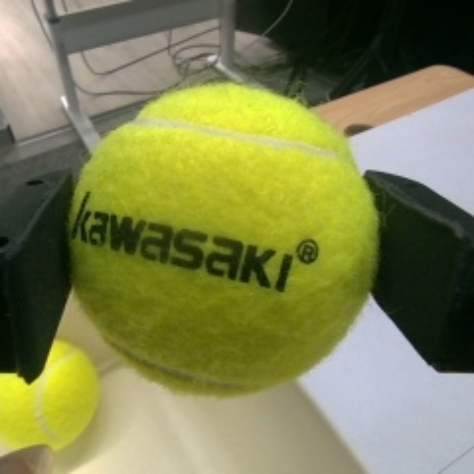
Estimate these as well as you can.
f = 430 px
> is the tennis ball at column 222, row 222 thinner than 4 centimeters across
No
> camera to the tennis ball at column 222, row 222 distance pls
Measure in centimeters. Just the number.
8.4
